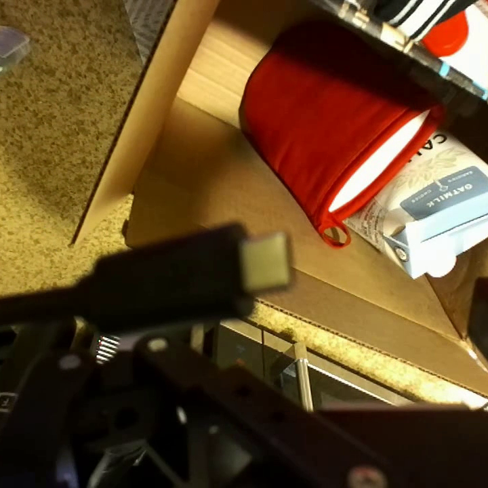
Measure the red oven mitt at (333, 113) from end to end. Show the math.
Real span ≈ 14.2 cm
Edge pixels: (281, 181), (378, 55)
Span in pixels = √((378 - 281)² + (181 - 55)²) = 159 px
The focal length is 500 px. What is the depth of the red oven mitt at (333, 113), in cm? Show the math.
Distance = focal length × real span / span in pixels = 500 × 14.2 / 159 = 44.7 cm
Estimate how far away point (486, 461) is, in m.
0.083
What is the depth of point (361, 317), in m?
0.386
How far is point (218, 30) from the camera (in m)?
0.499
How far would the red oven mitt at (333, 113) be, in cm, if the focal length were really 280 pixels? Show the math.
Distance = focal length × real span / span in pixels = 280 × 14.2 / 159 = 25.0 cm
